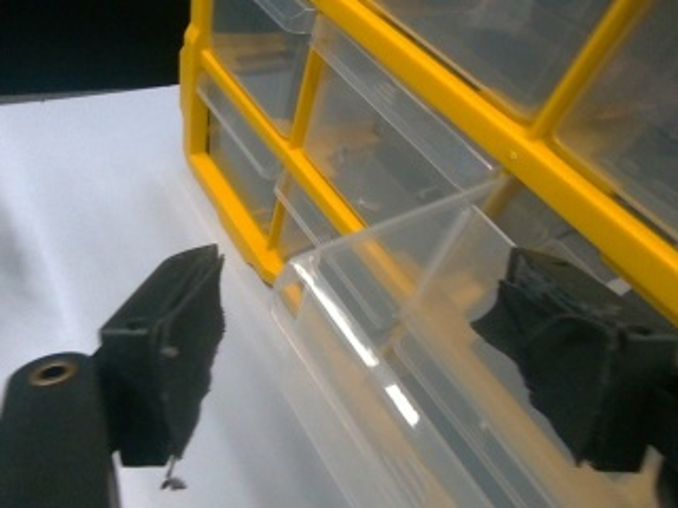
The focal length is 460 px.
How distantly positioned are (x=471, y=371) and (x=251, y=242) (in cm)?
20.1

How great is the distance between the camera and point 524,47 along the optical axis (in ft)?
0.51

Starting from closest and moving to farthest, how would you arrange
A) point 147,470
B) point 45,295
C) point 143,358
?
point 143,358 → point 147,470 → point 45,295

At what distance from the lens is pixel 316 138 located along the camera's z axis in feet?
0.85

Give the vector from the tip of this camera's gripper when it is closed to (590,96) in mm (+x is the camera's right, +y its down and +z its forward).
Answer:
(74, -57, 31)

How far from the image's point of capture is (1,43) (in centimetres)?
40.3

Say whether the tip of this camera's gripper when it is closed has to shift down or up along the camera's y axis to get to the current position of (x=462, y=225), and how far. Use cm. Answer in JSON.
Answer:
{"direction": "up", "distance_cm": 1.9}

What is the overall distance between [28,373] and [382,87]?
0.17 metres

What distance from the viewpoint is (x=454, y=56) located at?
0.583 ft

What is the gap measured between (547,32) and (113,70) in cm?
45.8

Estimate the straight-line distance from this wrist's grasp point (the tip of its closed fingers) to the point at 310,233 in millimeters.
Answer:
160

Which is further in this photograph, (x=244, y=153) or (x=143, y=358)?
(x=244, y=153)

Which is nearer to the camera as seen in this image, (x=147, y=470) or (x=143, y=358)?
(x=143, y=358)

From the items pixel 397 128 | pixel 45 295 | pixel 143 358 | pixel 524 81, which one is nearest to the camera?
pixel 143 358

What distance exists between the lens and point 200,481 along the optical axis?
10.05 inches

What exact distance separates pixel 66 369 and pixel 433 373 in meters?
0.18

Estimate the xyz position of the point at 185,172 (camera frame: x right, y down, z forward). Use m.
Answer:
(-0.138, -0.073, 0.407)

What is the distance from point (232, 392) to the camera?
0.29m

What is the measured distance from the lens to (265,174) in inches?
11.50

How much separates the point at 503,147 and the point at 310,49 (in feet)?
0.39

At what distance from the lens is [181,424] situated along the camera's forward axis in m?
0.07

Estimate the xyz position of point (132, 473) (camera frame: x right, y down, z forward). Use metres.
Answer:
(-0.115, 0.122, 0.248)

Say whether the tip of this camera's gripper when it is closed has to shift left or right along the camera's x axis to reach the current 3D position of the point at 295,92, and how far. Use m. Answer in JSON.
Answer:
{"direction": "left", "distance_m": 0.027}

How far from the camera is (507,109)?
0.16 metres

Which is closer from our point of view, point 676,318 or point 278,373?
point 676,318

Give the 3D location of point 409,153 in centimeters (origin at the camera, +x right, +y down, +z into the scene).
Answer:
(3.1, -4.5, 20.7)
